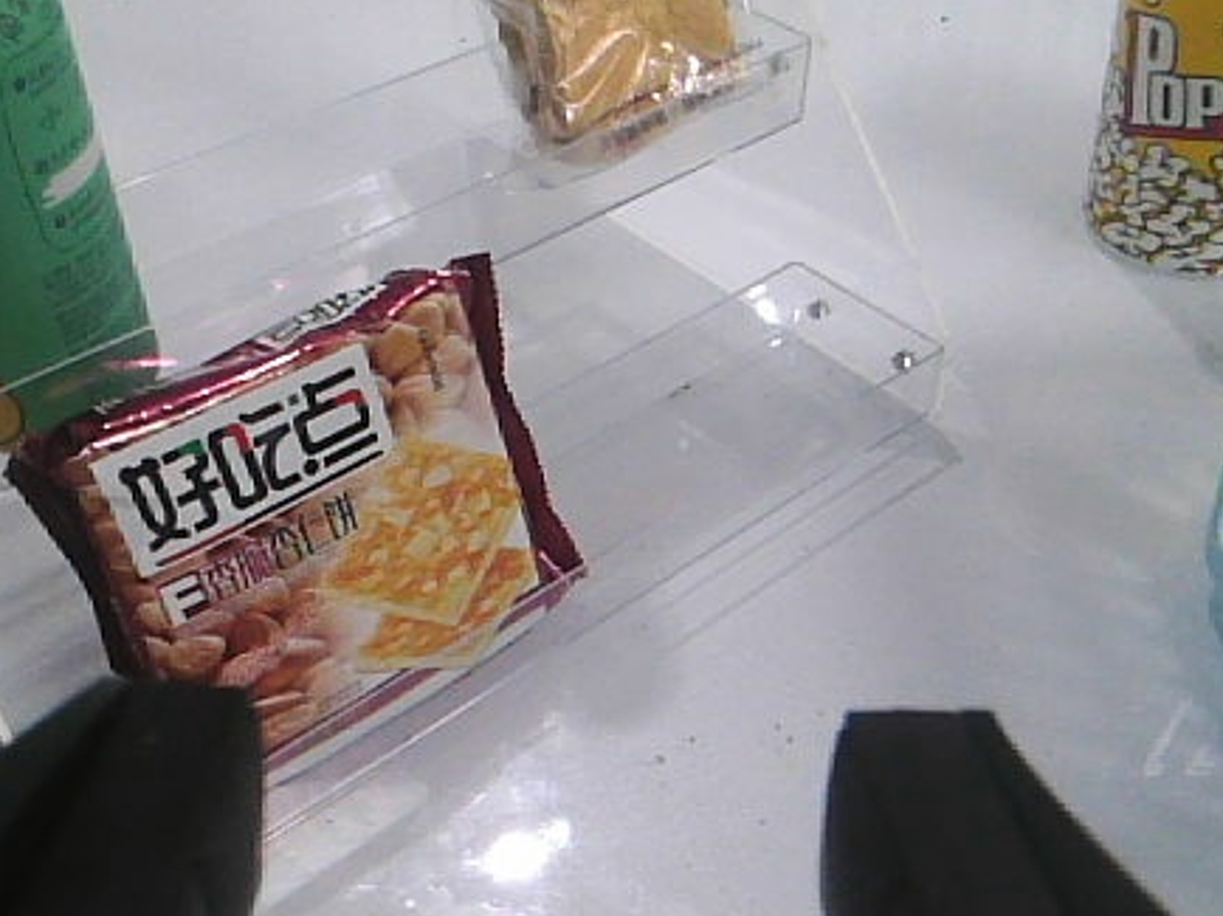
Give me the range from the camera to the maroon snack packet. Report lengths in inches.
15.1
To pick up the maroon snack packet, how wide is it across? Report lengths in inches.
5.4
